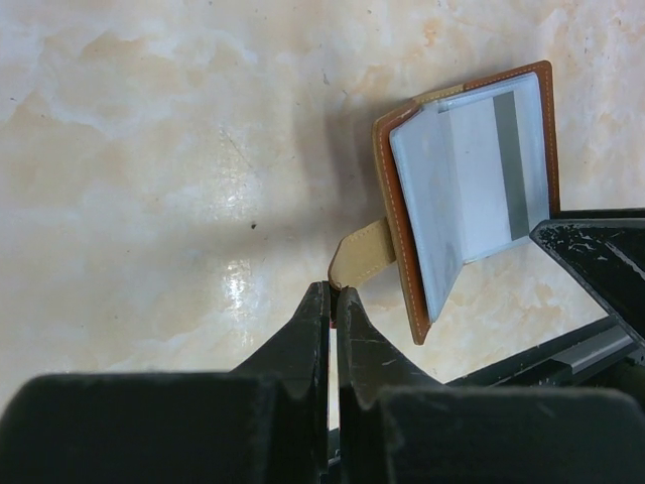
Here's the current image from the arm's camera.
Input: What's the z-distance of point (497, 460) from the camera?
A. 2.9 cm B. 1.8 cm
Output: A
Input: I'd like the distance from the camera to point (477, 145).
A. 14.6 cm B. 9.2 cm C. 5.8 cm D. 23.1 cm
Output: D
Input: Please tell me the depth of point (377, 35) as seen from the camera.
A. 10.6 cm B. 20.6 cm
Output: B
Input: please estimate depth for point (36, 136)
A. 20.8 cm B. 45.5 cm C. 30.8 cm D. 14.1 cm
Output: D
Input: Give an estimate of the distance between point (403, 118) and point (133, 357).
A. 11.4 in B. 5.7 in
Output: B
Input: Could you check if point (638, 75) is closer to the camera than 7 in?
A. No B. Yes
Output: A
